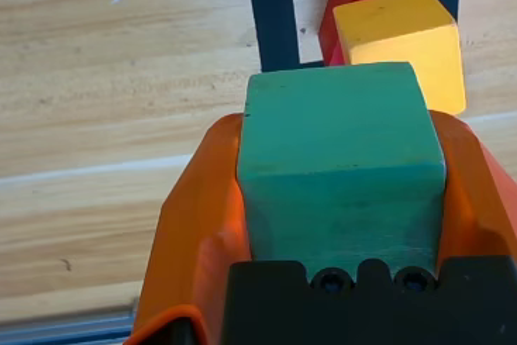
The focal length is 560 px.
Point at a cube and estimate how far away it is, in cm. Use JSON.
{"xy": [341, 161], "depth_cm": 11.3}
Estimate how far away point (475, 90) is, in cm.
30.2
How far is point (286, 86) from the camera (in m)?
0.133
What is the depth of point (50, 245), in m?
0.333
